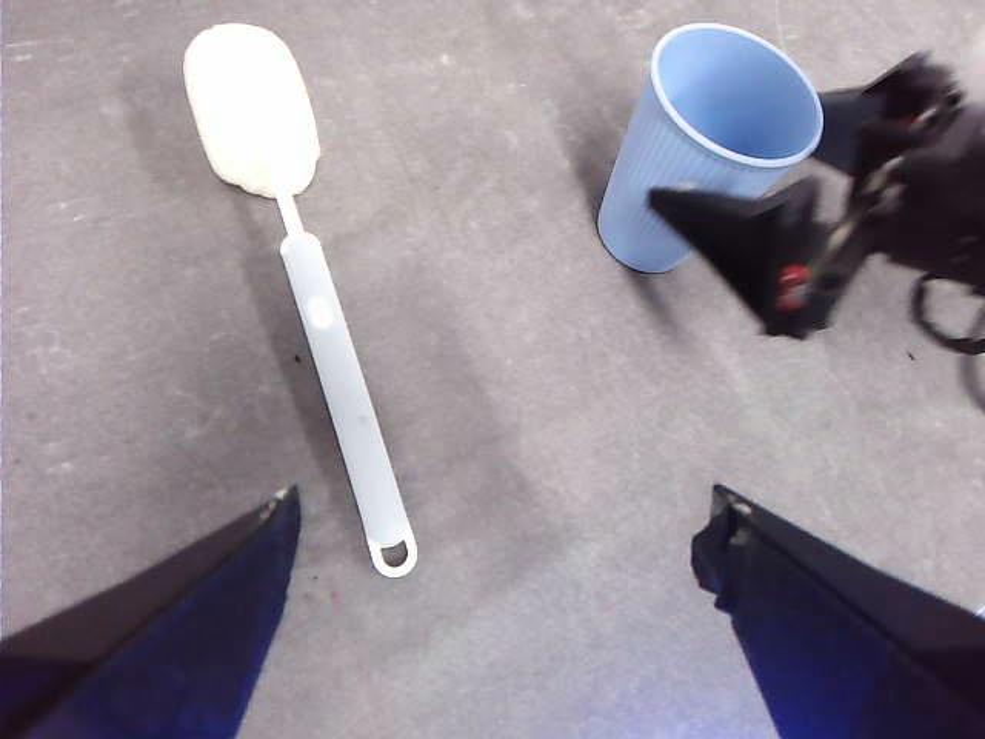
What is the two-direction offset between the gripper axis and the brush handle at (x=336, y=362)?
76 mm left, then 35 mm down
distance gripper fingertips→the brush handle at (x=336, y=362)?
Approx. 200 mm
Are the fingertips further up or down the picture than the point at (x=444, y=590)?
Up
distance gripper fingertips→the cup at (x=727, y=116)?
Approx. 296 mm
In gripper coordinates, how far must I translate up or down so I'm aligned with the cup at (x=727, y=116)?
68 mm up
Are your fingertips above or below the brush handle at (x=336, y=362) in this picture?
Below
